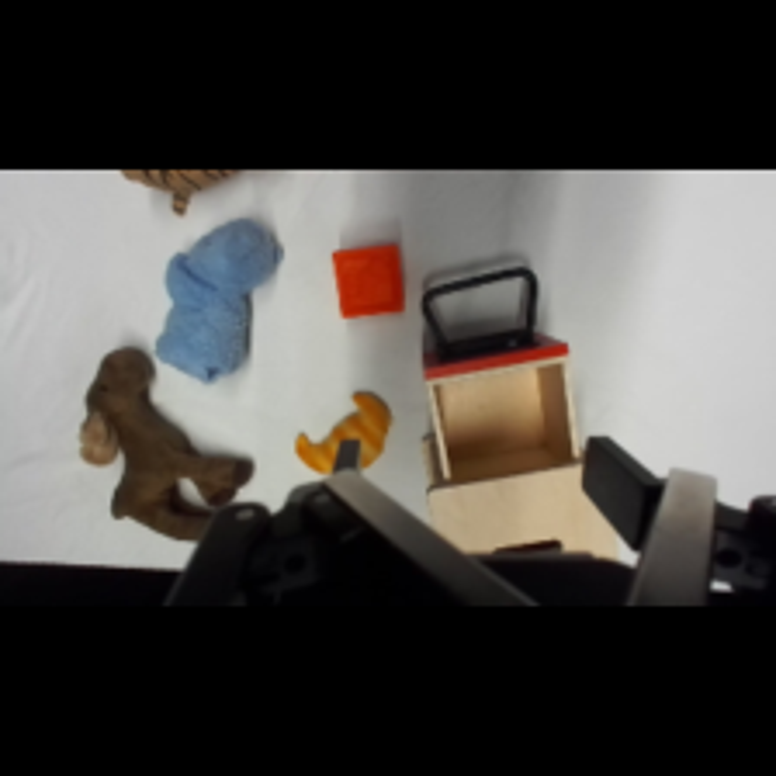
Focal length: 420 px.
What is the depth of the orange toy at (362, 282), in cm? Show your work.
Real span ≈ 5.4 cm
Edge pixels: (336, 285), (398, 278)
Apparent span = √((398 - 336)² + (285 - 278)²) = 62 px
Depth = focal length × real span / apparent span = 420 × 5.4 / 62 = 36.6 cm
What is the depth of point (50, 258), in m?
0.416
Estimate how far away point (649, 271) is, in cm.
40.1
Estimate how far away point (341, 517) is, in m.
0.100
